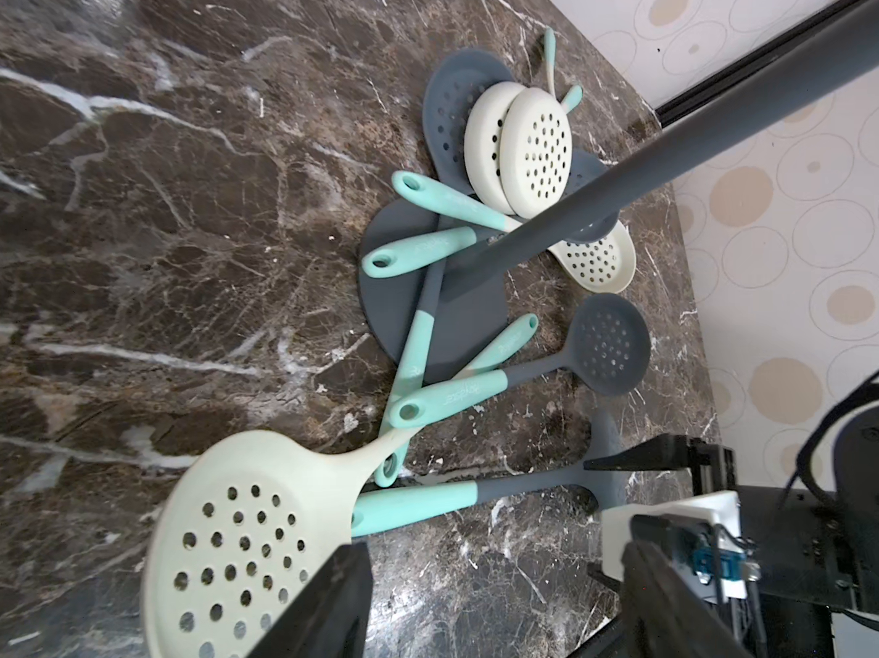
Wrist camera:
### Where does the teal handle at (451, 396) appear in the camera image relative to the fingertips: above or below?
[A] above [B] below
A

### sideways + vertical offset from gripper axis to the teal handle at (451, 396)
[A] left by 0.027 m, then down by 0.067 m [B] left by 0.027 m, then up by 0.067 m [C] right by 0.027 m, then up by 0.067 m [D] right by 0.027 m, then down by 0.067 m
A

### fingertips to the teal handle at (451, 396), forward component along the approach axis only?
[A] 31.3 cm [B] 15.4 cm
B

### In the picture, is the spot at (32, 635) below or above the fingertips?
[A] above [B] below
B

